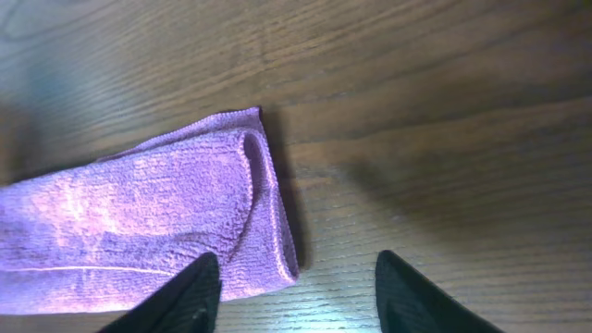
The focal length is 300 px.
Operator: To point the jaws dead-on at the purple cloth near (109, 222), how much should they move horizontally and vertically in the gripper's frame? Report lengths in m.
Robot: Aligning the claw with the purple cloth near (109, 222) in gripper coordinates takes 0.13 m left and 0.05 m down.
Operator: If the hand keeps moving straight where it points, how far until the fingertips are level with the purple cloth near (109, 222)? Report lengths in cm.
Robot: The remaining forward travel before the fingers are even with the purple cloth near (109, 222) is 10 cm.
